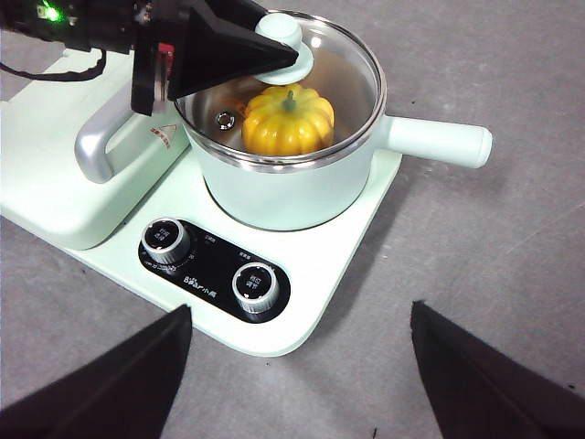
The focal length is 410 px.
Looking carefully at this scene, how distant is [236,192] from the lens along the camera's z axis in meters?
0.307

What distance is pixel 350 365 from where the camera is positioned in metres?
0.340

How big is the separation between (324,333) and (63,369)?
22.2cm

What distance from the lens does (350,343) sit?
0.349 meters

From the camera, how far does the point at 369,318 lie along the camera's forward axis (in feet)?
1.178

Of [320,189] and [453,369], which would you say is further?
[320,189]

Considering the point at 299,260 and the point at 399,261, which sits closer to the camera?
the point at 299,260

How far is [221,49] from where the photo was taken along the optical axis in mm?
258

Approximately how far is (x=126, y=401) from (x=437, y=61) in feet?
1.766

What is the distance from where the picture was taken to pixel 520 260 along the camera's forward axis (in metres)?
0.380

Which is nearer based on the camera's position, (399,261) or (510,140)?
(399,261)

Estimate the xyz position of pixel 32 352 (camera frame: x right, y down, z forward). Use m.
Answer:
(-0.231, 0.116, 0.356)

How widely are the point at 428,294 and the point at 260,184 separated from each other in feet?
0.613

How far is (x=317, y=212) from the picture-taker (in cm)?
33.1

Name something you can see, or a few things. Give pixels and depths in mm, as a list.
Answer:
- lid (352, 59): 323 mm
- counter (512, 257): 382 mm
- small steamer (292, 187): 292 mm
- pumpkin (285, 122): 339 mm

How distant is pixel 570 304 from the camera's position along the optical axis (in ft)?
1.172

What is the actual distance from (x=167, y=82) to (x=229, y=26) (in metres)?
0.052

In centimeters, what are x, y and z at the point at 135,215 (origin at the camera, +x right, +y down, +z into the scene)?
(-14.2, -0.2, 35.7)
